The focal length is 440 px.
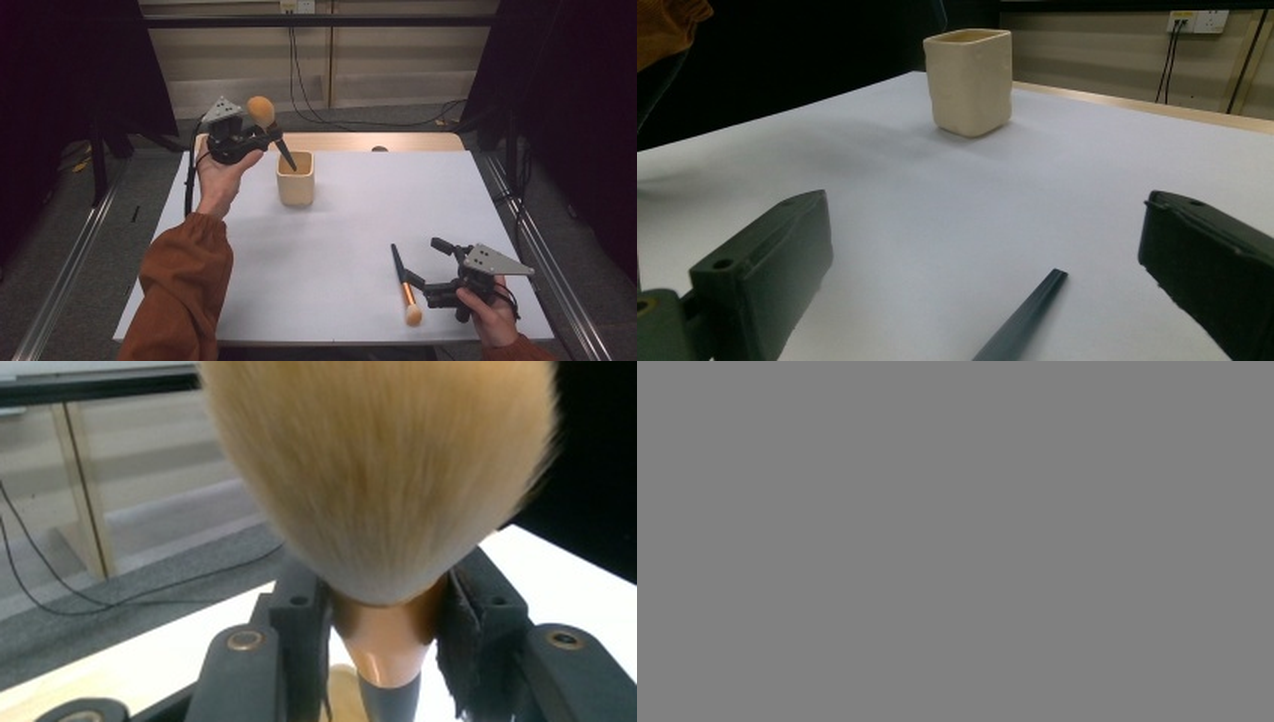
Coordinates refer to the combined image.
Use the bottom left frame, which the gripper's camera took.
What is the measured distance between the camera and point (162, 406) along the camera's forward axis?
132.0 cm

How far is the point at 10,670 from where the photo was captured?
1.151 meters

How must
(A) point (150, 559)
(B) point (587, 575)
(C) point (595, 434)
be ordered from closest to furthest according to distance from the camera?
(B) point (587, 575) → (C) point (595, 434) → (A) point (150, 559)

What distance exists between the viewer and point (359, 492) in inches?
2.40

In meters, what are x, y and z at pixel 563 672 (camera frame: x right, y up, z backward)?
(0.035, -0.019, -0.060)

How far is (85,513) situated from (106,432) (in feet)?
0.814

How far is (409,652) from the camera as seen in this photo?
93 millimetres

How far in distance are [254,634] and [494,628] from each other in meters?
0.041

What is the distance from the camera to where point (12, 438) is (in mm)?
1106

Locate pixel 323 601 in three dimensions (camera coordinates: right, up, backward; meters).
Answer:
(0.001, -0.012, -0.084)

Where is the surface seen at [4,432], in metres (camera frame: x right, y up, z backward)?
(-0.755, 0.263, -1.087)

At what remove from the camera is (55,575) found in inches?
52.74

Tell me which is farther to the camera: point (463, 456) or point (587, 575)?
point (587, 575)

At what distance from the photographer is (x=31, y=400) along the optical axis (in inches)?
30.29

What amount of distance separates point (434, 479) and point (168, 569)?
159.3cm

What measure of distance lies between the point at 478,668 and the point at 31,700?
1.301 ft

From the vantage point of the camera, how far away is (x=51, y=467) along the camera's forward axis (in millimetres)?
1195

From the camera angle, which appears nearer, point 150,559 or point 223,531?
point 150,559

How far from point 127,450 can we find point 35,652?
61.0cm

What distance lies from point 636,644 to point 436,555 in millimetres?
481

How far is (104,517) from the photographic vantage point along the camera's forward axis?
1363mm

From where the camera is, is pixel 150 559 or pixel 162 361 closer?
pixel 162 361

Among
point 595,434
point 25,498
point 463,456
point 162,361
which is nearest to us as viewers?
point 463,456
